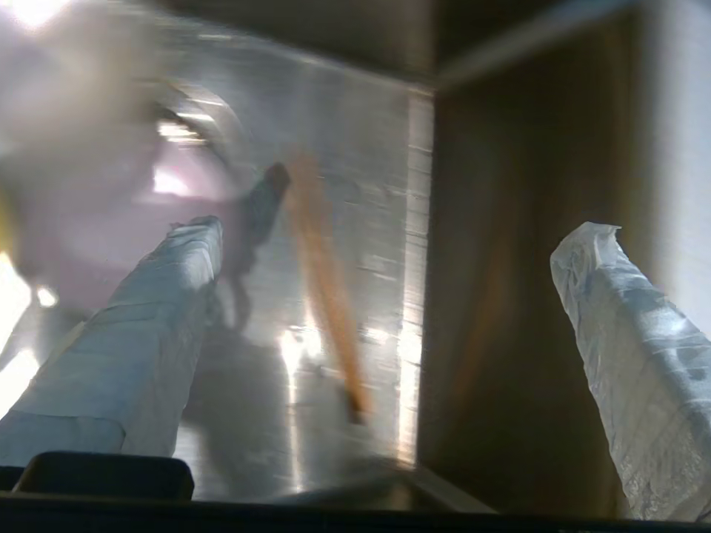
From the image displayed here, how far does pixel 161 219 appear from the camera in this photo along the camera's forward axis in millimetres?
349

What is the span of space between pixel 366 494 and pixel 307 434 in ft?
0.247

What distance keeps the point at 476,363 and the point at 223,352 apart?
205 mm

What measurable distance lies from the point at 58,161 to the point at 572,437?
0.387 metres

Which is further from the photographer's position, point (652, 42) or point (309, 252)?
point (309, 252)

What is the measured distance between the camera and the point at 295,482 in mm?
399

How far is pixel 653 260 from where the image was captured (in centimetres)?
28.9

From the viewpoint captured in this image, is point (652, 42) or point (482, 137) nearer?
point (652, 42)

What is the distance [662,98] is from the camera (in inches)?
11.18

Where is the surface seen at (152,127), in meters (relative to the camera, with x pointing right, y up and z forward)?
(-0.146, 0.099, 0.338)

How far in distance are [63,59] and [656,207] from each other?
384 millimetres

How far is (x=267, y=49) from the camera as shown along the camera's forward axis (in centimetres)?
37.9

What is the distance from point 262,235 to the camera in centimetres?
38.8

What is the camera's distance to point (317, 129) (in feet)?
1.337

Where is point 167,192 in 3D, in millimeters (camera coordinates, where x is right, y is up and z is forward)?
(-139, 55, 347)

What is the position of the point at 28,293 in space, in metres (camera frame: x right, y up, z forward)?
(-0.213, -0.018, 0.303)

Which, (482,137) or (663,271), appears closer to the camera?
(663,271)

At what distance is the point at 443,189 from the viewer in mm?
427

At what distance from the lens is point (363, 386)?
1.427 feet

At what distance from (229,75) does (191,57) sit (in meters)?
0.030

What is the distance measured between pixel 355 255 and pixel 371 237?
0.024 metres
